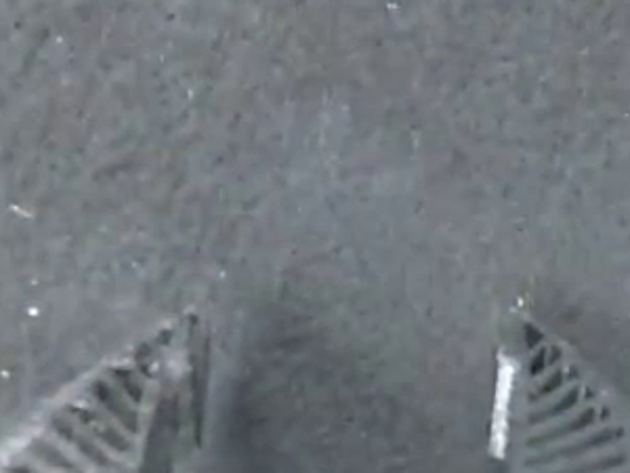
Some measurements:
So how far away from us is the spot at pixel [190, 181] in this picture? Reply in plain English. From the look of it, the spot at pixel [190, 181] is 136 mm from the camera.
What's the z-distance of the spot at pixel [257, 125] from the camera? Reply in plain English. Relative to the camera, the spot at pixel [257, 125] sits at a depth of 136 mm.
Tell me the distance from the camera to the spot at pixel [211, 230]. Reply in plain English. The distance from the camera to the spot at pixel [211, 230] is 136 mm.
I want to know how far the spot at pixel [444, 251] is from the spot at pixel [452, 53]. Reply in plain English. The distance from the spot at pixel [444, 251] to the spot at pixel [452, 53] is 29 mm.
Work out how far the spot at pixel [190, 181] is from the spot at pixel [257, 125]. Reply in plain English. Measured point to point, the spot at pixel [190, 181] and the spot at pixel [257, 125] are 13 mm apart.
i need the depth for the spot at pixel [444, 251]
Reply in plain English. From where the picture was taken, the spot at pixel [444, 251] is about 137 mm away.
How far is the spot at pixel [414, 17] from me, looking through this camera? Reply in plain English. The image puts the spot at pixel [414, 17] at a depth of 138 mm.
